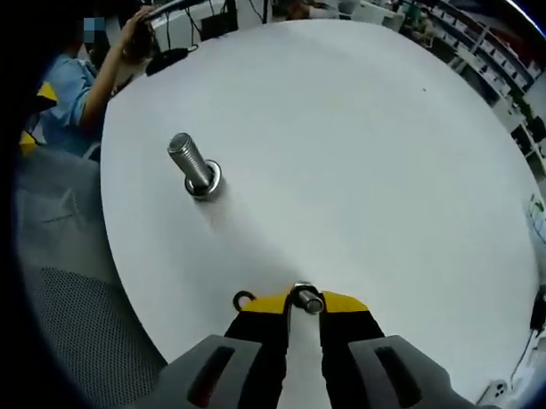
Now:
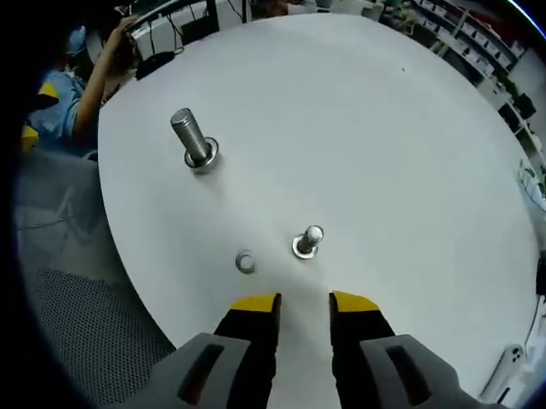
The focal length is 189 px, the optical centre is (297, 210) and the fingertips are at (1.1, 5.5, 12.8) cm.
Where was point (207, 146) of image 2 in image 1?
[209, 172]
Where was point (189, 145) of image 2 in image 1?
[188, 172]
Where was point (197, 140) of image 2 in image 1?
[197, 167]
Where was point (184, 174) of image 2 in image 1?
[185, 199]
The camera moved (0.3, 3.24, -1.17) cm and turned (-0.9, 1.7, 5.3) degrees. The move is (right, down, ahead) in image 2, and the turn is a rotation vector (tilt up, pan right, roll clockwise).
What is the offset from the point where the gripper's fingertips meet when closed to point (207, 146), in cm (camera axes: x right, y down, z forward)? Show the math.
In image 1: (209, 172)
Lens distortion: too large to triangulate
Depth ≈ 15.0 cm
Right of the camera ≈ -8.2 cm
Down from the camera ≈ -5.8 cm
From the fingertips = (right, down, depth) − fingertips = (-8.2, -5.8, 15.0) − (1.1, 5.5, 12.8) = (-9.3, -11.3, 2.2) cm
Between the fingers? no
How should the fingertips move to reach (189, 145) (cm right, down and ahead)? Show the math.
In image 1: (188, 172)
Lens distortion: too large to triangulate
Depth ≈ 13.4 cm
Right of the camera ≈ -9.2 cm
Down from the camera ≈ -5.5 cm
From the fingertips = (right, down, depth) − fingertips = (-9.2, -5.5, 13.4) − (1.1, 5.5, 12.8) = (-10.3, -11.0, 0.6) cm
Between the fingers? no
